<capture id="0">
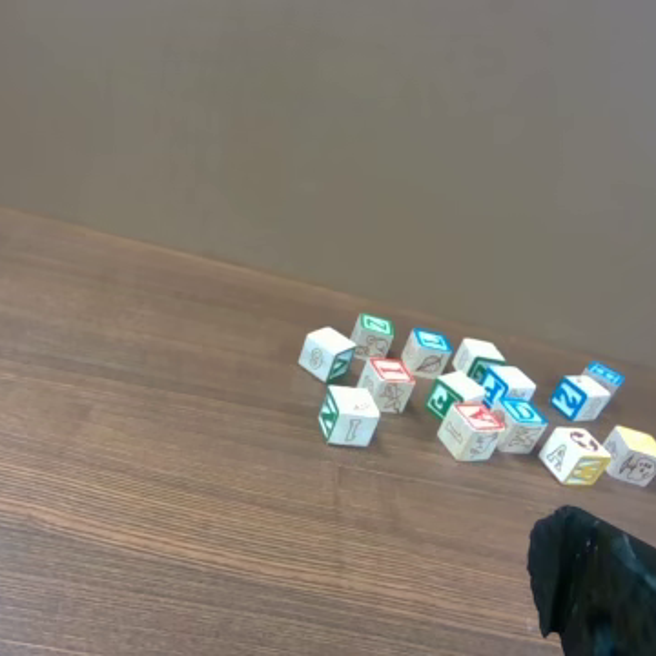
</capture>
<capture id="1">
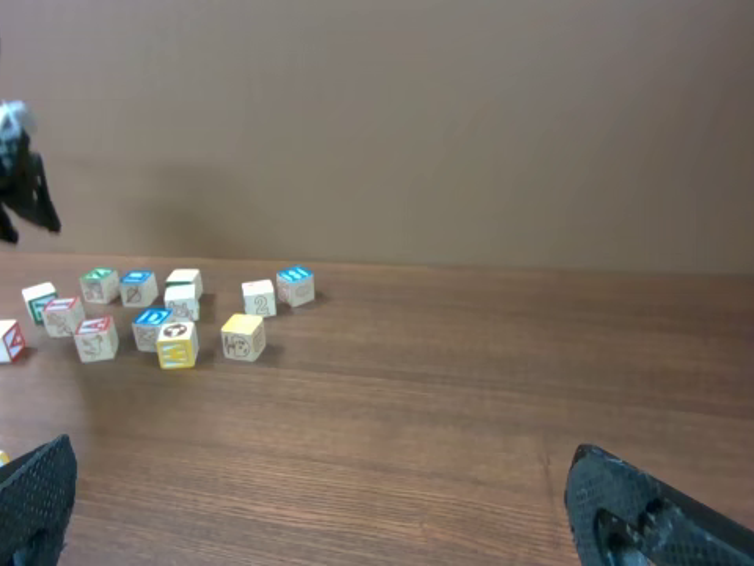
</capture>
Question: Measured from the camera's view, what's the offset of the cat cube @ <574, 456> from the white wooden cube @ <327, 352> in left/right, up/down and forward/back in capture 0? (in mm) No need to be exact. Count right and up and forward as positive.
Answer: 174, -73, -41

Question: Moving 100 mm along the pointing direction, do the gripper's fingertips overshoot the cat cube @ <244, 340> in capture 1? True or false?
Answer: False.

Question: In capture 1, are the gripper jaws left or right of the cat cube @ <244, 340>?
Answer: right

